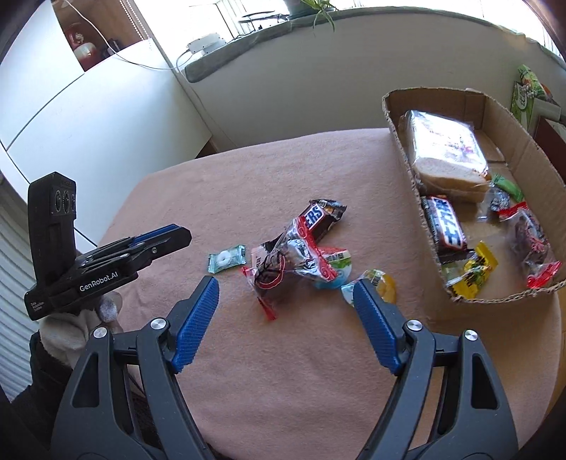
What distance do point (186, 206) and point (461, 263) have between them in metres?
0.360

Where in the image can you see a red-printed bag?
(530, 241)

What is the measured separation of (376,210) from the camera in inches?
7.98

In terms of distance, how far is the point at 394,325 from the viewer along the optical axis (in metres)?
0.072

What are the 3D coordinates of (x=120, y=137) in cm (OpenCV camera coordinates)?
(-47.6, -25.1, 46.4)

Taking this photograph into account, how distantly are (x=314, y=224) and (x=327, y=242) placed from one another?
0.86 inches

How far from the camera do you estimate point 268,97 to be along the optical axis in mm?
634

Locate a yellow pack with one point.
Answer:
(471, 272)

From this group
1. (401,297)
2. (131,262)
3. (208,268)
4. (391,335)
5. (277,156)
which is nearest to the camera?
(391,335)

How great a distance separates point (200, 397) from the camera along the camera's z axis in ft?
0.468

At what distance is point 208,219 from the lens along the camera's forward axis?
289 millimetres

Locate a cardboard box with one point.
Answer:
(406,156)

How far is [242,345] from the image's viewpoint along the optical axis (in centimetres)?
16.7

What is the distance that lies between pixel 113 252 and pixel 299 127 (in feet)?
2.261

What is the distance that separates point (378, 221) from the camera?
194 mm

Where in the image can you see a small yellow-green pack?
(380, 286)

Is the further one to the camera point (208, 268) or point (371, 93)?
point (371, 93)

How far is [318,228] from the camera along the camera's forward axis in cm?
19.9

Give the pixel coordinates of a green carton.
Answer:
(521, 106)

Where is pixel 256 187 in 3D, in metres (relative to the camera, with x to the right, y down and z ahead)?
(-0.037, -0.049, 0.291)

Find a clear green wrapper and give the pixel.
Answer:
(226,258)

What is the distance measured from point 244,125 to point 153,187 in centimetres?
45.0

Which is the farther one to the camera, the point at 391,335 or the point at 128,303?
the point at 128,303
